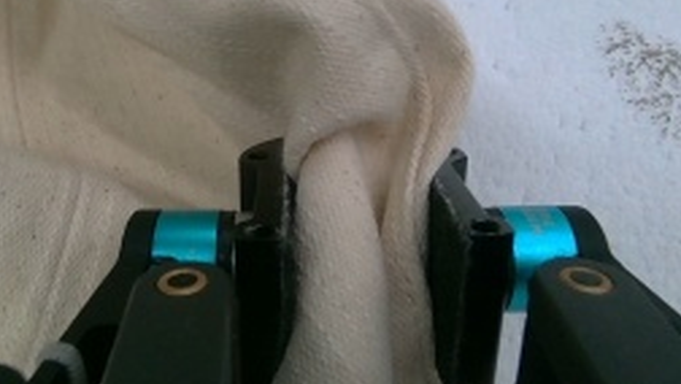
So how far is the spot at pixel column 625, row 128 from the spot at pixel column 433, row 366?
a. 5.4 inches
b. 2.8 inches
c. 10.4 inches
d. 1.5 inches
b. 2.8 inches
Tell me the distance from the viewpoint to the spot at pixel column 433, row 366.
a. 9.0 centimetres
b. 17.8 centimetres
a. 9.0 centimetres
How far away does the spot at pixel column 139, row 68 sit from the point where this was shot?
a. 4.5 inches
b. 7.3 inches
a. 4.5 inches
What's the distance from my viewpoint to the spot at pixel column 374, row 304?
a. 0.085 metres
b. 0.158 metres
a. 0.085 metres
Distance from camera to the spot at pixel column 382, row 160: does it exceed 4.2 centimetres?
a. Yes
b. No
a. Yes
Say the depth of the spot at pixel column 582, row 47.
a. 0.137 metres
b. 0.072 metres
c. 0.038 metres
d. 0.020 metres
a. 0.137 metres
